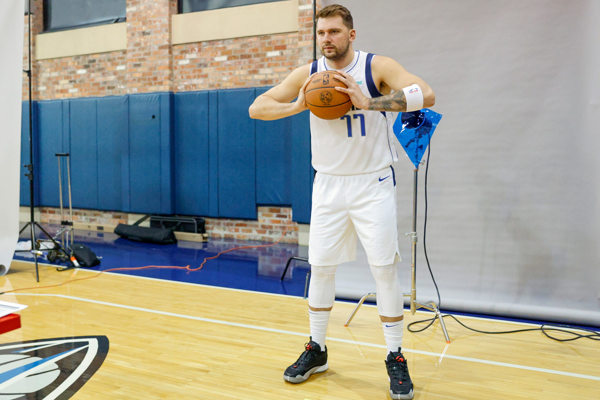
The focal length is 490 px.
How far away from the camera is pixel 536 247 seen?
3.31m

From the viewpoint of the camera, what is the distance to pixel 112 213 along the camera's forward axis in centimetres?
735

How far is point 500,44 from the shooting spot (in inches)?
133

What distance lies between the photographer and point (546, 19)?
10.7ft

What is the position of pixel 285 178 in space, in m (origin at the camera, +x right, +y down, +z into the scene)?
(-0.19, -0.28, 6.12)

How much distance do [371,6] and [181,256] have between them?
10.8 ft

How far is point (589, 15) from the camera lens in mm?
3162

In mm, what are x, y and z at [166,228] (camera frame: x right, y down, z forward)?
(-1793, 388, 6548)

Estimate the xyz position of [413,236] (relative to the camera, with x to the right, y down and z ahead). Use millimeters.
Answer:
(698, 226, 2972)

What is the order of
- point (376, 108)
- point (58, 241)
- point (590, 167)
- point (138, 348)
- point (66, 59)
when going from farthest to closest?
point (66, 59), point (58, 241), point (590, 167), point (138, 348), point (376, 108)

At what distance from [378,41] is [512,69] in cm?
99

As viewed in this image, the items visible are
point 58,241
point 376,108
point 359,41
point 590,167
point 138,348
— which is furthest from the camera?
point 58,241

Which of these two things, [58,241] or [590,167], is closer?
[590,167]

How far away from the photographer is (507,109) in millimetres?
3370

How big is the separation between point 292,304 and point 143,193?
4052 millimetres

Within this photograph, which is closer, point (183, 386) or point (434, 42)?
point (183, 386)

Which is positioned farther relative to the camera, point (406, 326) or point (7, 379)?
point (406, 326)

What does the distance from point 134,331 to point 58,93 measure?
20.0 feet

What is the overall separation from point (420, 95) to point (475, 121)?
166cm

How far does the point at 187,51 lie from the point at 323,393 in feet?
18.5

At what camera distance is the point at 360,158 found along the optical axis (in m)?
2.13

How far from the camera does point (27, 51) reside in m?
8.14

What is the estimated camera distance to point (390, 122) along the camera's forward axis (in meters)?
2.26
